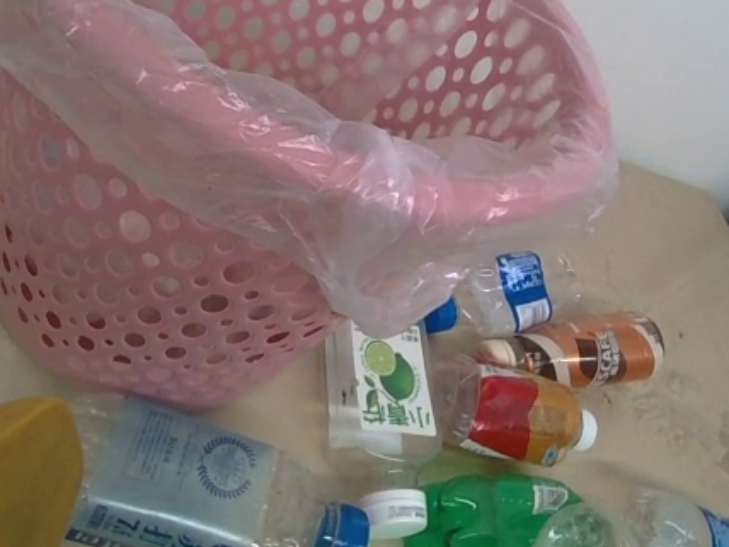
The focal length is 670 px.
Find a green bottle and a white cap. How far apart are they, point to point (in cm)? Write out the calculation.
Green bottle: pixel (489, 518), depth ≈ 37.9 cm
White cap: pixel (394, 510), depth ≈ 36.1 cm
Offset across the image ≈ 5.7 cm
Depth offset = 37.9 − 36.1 = 1.8 cm
Total distance = √(offset across the image² + depth offset²) = √(5.7² + 1.8²) = 6.0 cm
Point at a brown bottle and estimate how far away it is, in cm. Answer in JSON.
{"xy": [586, 351], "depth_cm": 50.9}
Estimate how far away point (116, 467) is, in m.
0.289
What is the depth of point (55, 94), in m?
0.177
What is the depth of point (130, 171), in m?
0.185
